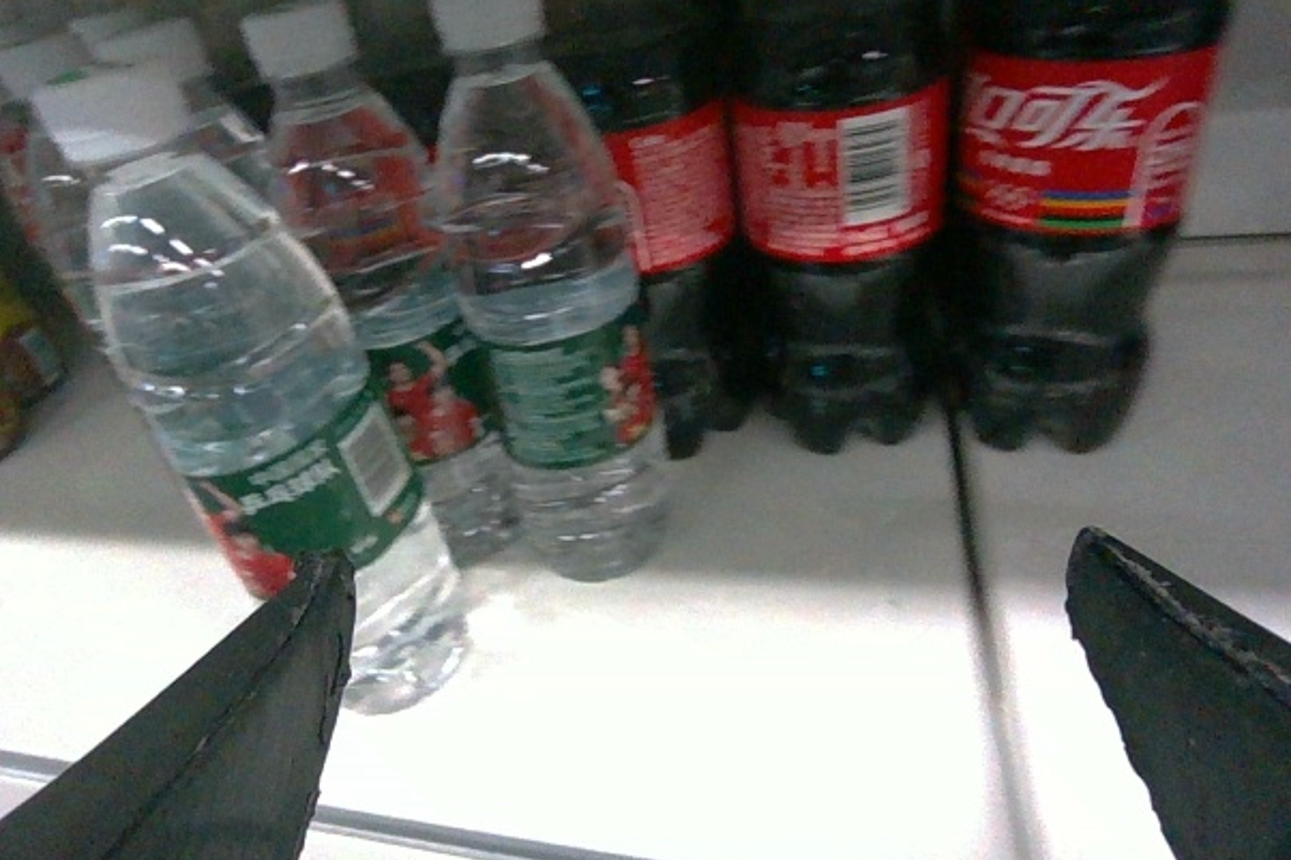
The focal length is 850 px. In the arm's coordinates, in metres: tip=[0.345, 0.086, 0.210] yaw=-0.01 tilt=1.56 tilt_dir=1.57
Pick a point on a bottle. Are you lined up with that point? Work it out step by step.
Bottle: pixel (530, 204)
Going straight down, the gripper lands: below the image
Error right in the image ≈ -0.043 m
Error up in the image ≈ 0.181 m
Image right, in the arm's axes = (cos(yaw), sin(yaw)) = (cos(-0.01), sin(-0.01)) = (1.000, -0.010)
Image up, in the arm's axes = (-sin(yaw), cos(yaw)) = (0.010, 1.000)
Move = error right × image right + error up × image up = -0.043 × (1.000, -0.010) + 0.181 × (0.010, 1.000) = (-0.041, 0.181) m
New position = tip + move = (0.345, 0.086) + (-0.041, 0.181) = (0.304, 0.267) m
Length of the move = √((-0.041)² + 0.181²) = 0.186 m
Lined up (within 0.02 m)? 0.186 ≥ 0.02, so no
